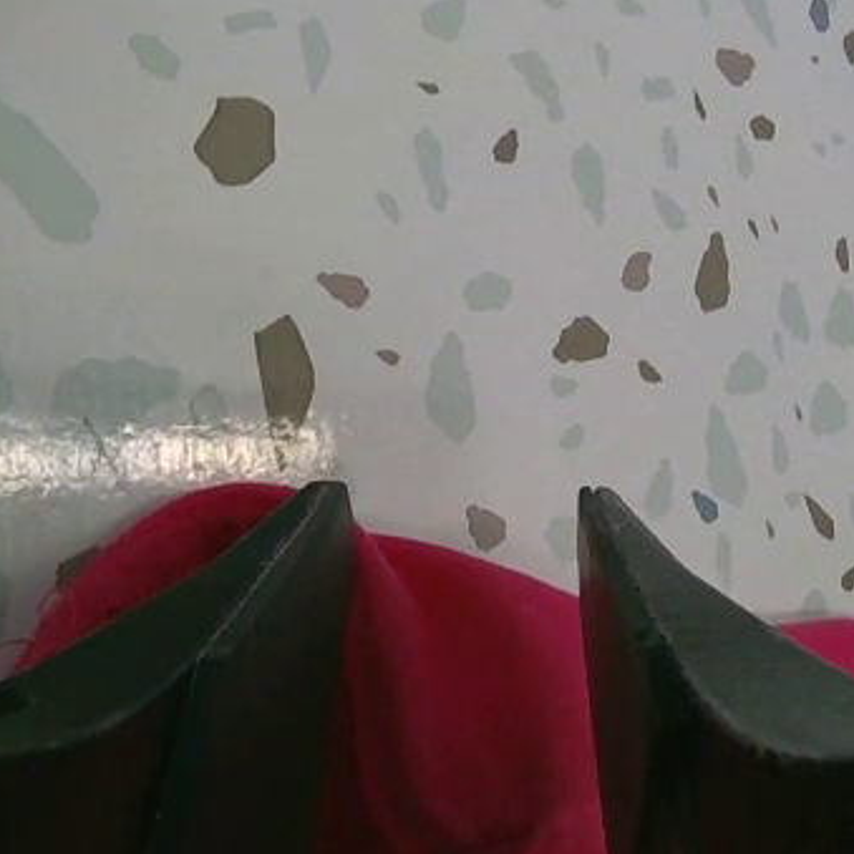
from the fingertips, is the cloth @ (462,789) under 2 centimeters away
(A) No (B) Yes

A

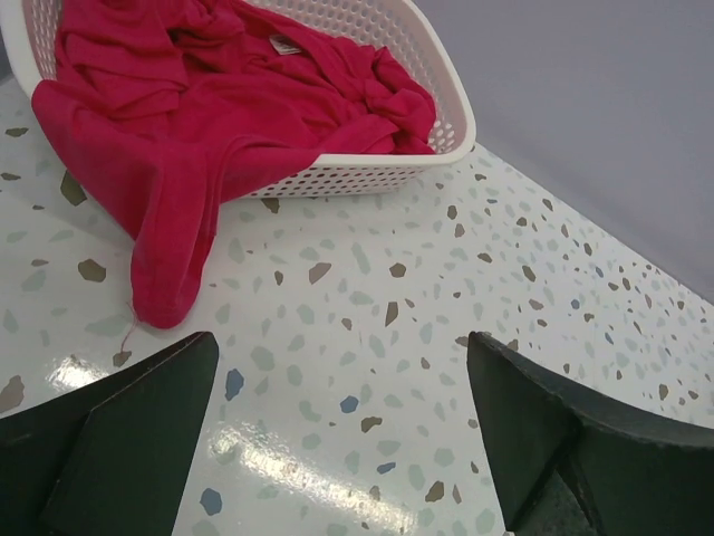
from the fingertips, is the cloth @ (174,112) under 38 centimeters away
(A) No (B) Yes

B

